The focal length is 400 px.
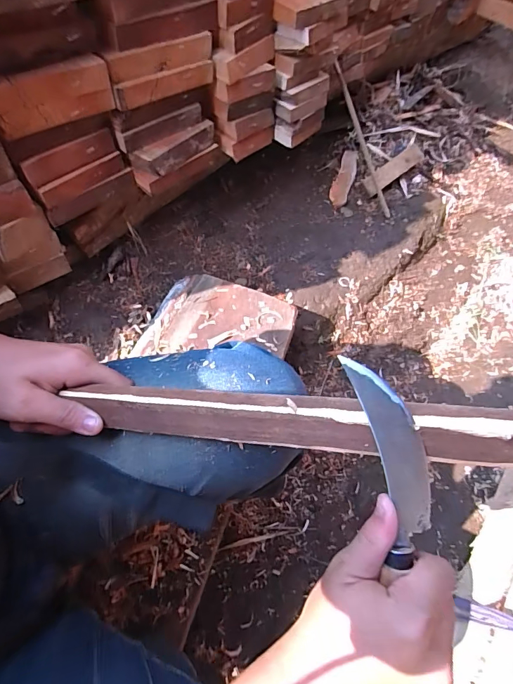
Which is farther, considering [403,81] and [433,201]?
[403,81]

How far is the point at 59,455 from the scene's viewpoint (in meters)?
0.300

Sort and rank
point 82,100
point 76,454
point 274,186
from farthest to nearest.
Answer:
point 274,186 > point 82,100 > point 76,454

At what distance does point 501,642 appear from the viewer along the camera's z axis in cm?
53.9

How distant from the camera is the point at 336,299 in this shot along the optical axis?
3.504 feet

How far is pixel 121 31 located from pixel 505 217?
123.7 cm

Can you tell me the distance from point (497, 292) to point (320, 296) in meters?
0.526

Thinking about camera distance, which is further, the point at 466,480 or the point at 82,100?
the point at 466,480

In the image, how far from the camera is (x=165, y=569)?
648 mm

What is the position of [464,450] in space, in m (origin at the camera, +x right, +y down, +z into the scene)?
(0.113, 0.059, 0.216)

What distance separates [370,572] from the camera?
228 mm

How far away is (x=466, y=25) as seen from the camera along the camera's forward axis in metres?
1.419

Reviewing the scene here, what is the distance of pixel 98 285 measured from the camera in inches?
38.71

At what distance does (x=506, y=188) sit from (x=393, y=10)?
679 millimetres

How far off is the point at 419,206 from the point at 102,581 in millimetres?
1235

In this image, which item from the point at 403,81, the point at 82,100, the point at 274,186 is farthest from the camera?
the point at 403,81

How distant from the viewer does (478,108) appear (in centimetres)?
149.6

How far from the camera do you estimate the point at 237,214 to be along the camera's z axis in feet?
3.802

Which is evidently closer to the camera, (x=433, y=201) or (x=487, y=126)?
(x=433, y=201)

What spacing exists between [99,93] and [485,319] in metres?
1.053

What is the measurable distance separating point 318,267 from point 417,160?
49.4cm

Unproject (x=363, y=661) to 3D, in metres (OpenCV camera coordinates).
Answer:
(0.056, 0.166, 0.206)

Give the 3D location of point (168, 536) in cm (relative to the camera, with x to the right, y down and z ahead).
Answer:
(-14.7, 32.4, 66.4)
